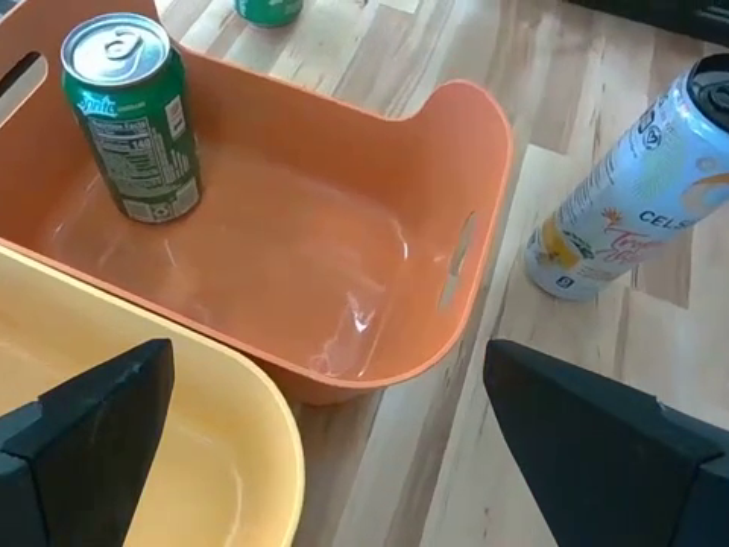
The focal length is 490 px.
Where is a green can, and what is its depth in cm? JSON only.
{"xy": [122, 60], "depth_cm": 24.8}
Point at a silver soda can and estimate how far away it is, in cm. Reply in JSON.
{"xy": [691, 154], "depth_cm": 21.5}
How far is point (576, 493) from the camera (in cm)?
7.9
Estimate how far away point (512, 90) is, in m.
0.427
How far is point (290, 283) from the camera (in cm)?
33.1
